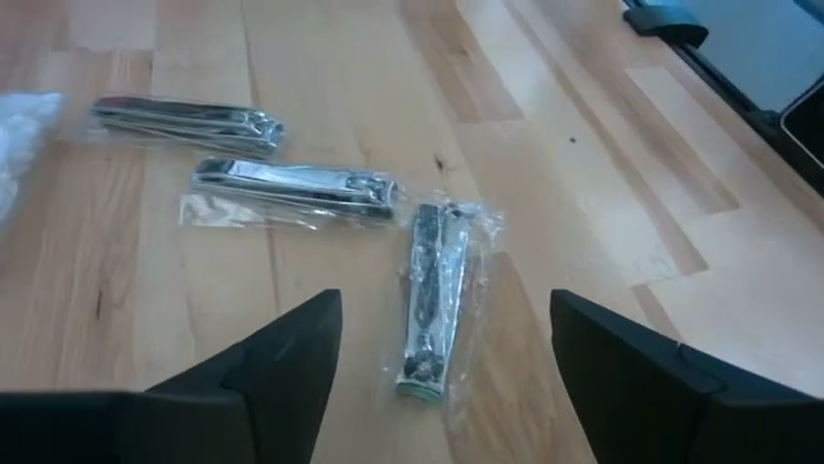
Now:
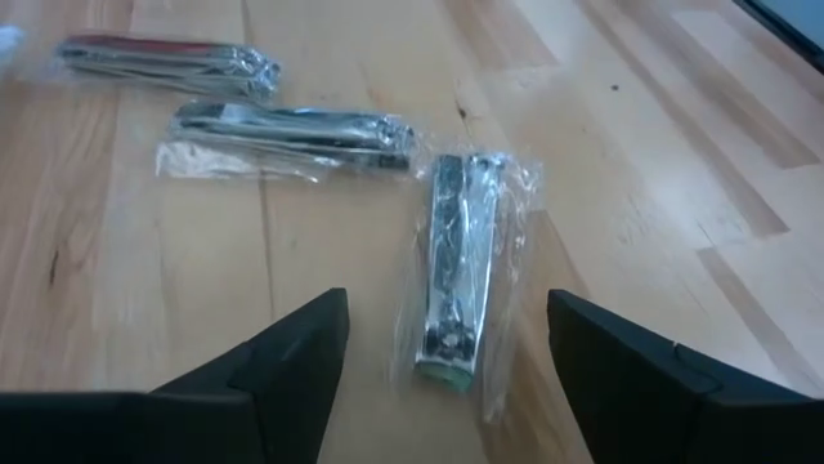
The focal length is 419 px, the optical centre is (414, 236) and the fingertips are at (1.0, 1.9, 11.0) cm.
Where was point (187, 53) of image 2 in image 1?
[203, 115]
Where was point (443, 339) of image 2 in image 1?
[418, 365]
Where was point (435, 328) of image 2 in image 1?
[412, 355]
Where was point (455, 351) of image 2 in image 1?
[428, 374]
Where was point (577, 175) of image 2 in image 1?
[535, 222]
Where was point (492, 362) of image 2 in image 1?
[458, 383]
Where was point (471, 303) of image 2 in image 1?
[442, 335]
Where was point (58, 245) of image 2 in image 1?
[101, 285]
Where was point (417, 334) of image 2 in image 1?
[397, 361]
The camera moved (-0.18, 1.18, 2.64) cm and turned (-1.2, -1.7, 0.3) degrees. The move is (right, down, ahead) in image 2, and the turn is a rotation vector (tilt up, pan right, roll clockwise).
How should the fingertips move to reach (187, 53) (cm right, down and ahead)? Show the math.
In image 1: (203, 115)
Lens distortion: small
Without the rotation = (203, 115) rotated by (1.2, 1.7, -0.3) degrees = (216, 108)
Disparity in y = 108 - 53 = 55 px
Pixels from centre = 108 - 236 = -128 px
Depth = (focal length * move down - pixels from centre * move ahead) / disparity = (419 * 1.18 - (-128) * 2.64) / 55 = (494.42 - (-337.92)) / 55 = 832.34 / 55 = 15.1 cm
Right of the camera ≈ -8.3 cm
Down from the camera ≈ -6.7 cm
Offset = (right, down, depth) - fingertips = (-8.3, -6.7, 15.1) - (1.0, 1.9, 11.0) = (-9.3, -8.6, 4.1) cm
Between the fingers? no
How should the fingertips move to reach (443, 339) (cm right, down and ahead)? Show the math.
In image 1: (418, 365)
Lens distortion: small, but the shift is too small to rely on once the turn is undone
Estimated depth ≈ 10.1 cm
Right of the camera = (x - centre x) * depth / focal length = (443 - 414) * 10.1 / 419 = 0.7 cm
Down from the camera = (y - centre y) * depth / focal length = (339 - 236) * 10.1 / 419 = 2.5 cm
Offset = (right, down, depth) - fingertips = (0.7, 2.5, 10.1) - (1.0, 1.9, 11.0) = (-0.3, 0.6, -0.9) cm
Between the fingers? yes
